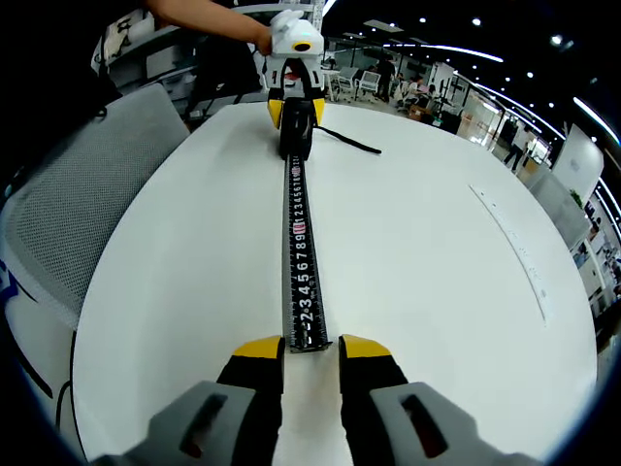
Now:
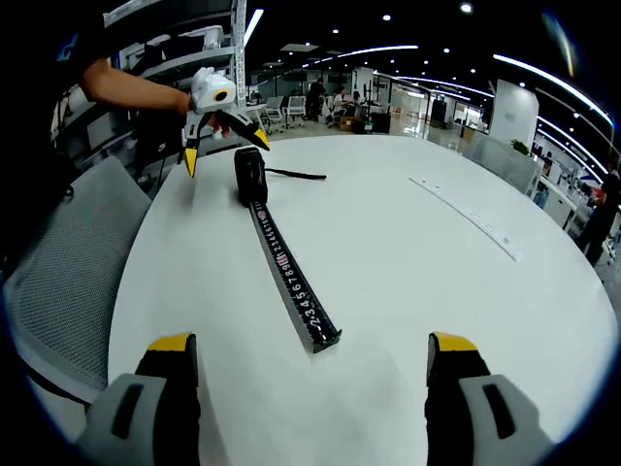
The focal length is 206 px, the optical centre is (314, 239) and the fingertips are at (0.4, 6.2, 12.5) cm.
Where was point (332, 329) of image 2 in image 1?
[322, 335]
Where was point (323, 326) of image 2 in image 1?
[314, 327]
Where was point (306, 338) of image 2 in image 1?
[288, 333]
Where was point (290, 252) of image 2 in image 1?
[310, 221]
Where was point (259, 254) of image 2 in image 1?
[277, 214]
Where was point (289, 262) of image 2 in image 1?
[306, 233]
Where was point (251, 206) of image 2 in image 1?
[288, 159]
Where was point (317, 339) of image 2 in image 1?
[298, 341]
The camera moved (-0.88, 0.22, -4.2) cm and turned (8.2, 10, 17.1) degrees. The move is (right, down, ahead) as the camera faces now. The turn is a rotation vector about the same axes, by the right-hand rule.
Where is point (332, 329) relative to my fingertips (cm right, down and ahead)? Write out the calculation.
Same point in image 1: (322, 335)
Lens distortion: small
Without the rotation = (322, 335) rotated by (-8.2, -10, -17.1) degrees = (320, 371)
Shift in y = 371 − 329 = 42 px
Pixels from centre = 371 − 239 = 132 px
Depth = (focal length × move down − pixels from centre × move ahead) ÷ shift = (206 × 0.22 − 132 × (-4.2)) ÷ 42 = (45.32 − (-554.4)) ÷ 42 = 599.72 ÷ 42 = 14.3 cm
Right of the camera ≈ 1.4 cm
Down from the camera ≈ 6.7 cm
From the fingertips = (right, down, depth) − fingertips = (1.4, 6.7, 14.3) − (0.4, 6.2, 12.5) = (1.0, 0.5, 1.8) cm
Between the fingers? no
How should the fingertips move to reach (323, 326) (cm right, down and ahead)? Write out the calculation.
Same point in image 1: (314, 327)
Lens distortion: small
Without the rotation = (314, 327) rotated by (-8.2, -10, -17.1) degrees = (310, 366)
Shift in y = 366 − 326 = 40 px
Pixels from centre = 366 − 239 = 127 px
Depth = (focal length × move down − pixels from centre × move ahead) ÷ shift = (206 × 0.22 − 127 × (-4.2)) ÷ 40 = (45.32 − (-533.4)) ÷ 40 = 578.72 ÷ 40 = 14.5 cm
Right of the camera ≈ 0.7 cm
Down from the camera ≈ 6.5 cm
From the fingertips = (right, down, depth) − fingertips = (0.7, 6.5, 14.5) − (0.4, 6.2, 12.5) = (0.3, 0.3, 2.0) cm
Between the fingers? no
